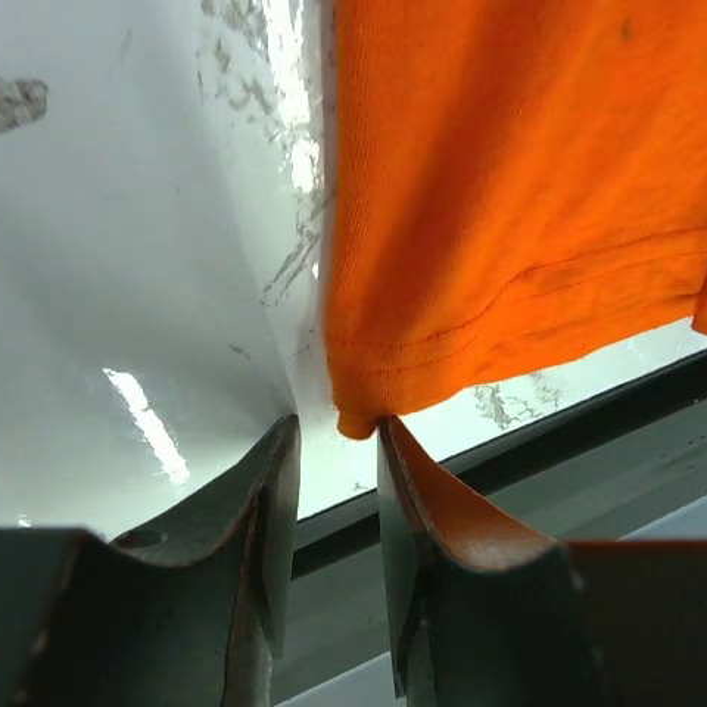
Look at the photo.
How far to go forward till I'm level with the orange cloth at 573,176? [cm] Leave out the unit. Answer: 2.8
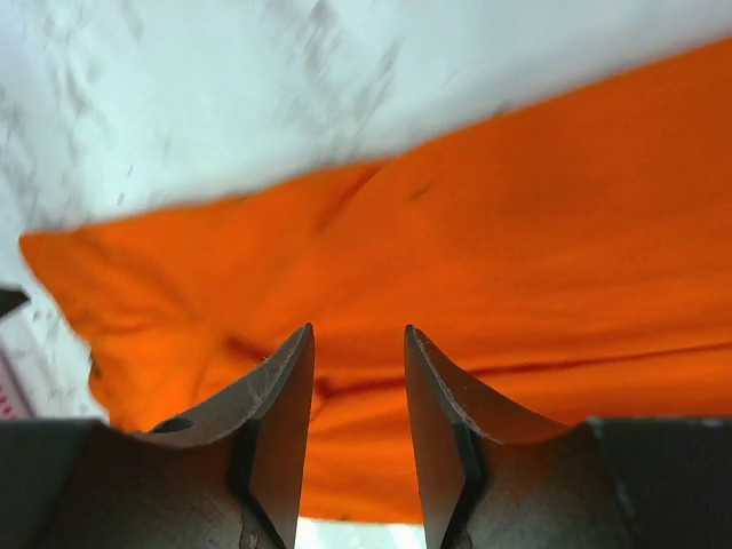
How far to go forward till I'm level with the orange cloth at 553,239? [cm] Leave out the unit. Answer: 5.2
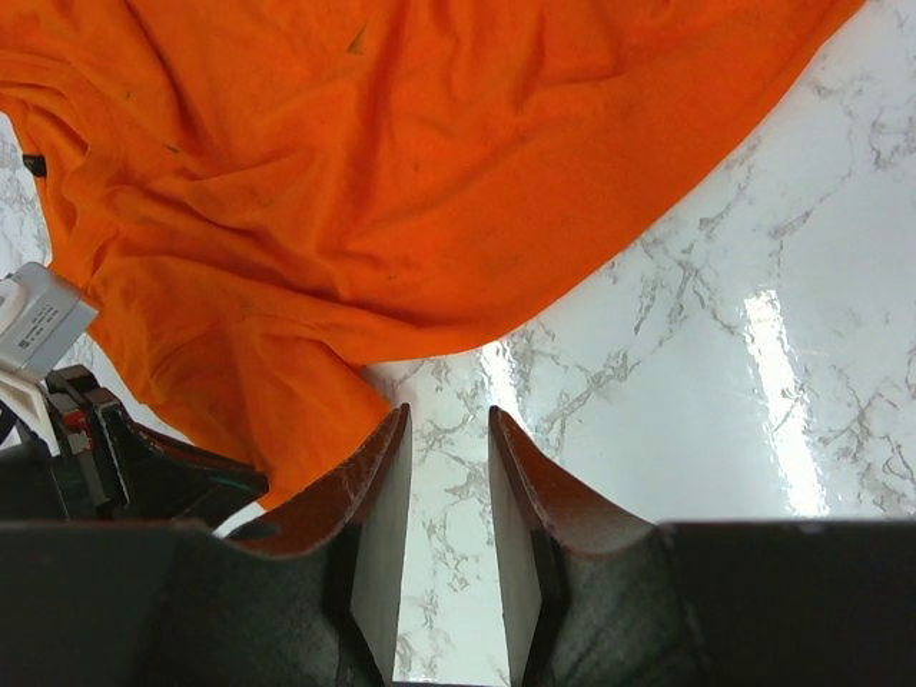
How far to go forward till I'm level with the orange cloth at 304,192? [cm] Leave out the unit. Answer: 17.7
